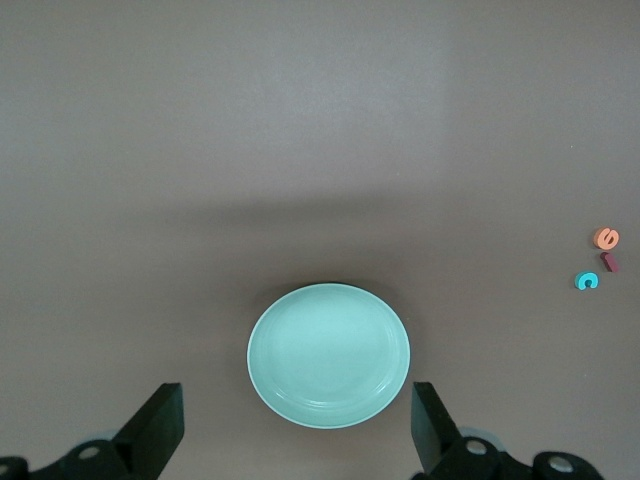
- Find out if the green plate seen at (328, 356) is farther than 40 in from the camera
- nope
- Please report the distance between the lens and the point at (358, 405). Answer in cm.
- It's about 49.8 cm away.
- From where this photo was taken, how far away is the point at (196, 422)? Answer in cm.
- Roughly 51.8 cm.
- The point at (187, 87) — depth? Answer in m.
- The camera is 0.415 m from the point at (187, 87).
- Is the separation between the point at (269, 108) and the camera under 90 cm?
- yep
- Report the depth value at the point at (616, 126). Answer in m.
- Depth: 0.433 m.
